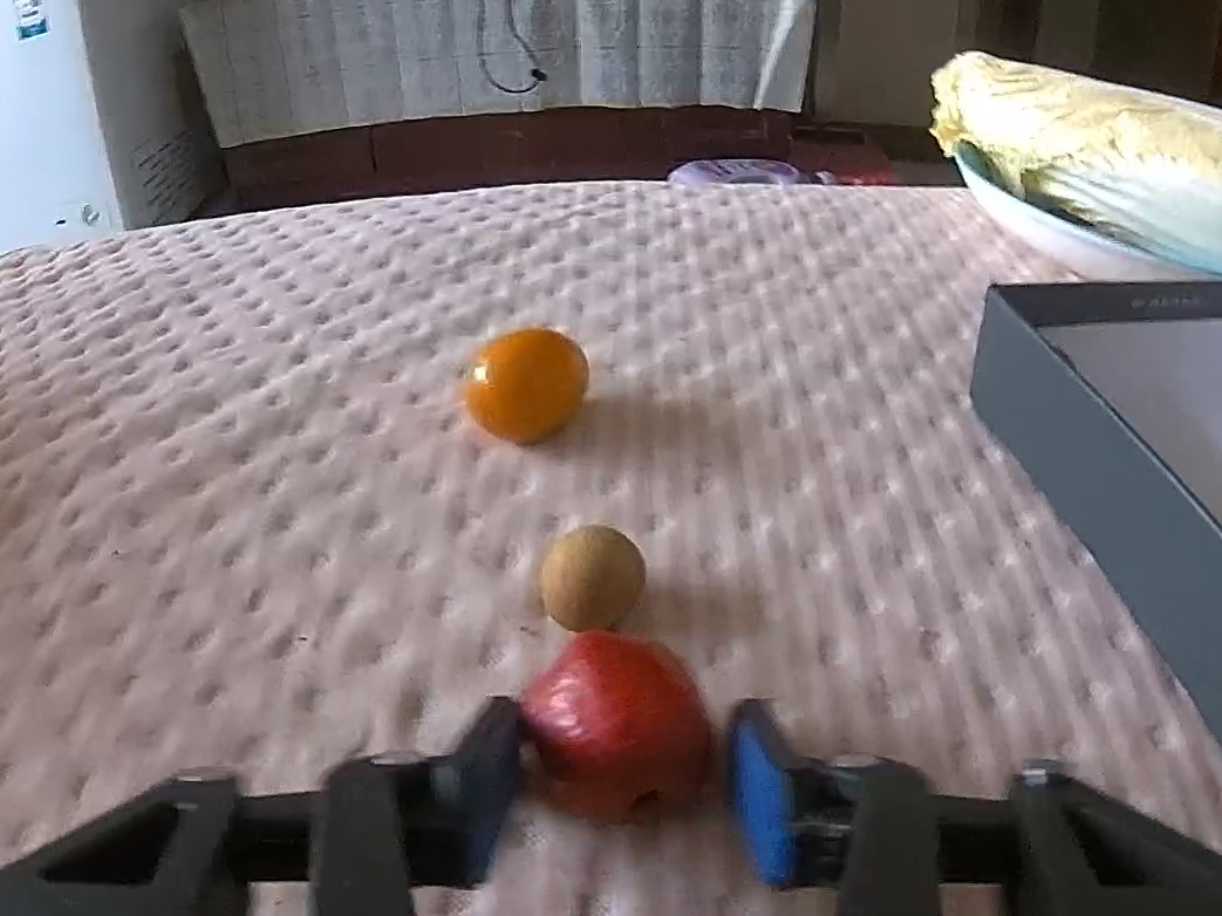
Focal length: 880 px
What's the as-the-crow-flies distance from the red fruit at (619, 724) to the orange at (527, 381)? about 0.127 m
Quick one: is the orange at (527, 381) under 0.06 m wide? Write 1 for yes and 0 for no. 1
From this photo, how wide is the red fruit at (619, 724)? about 0.030 m
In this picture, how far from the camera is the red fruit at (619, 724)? about 0.144 m
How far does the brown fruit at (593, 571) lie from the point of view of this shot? about 0.191 m
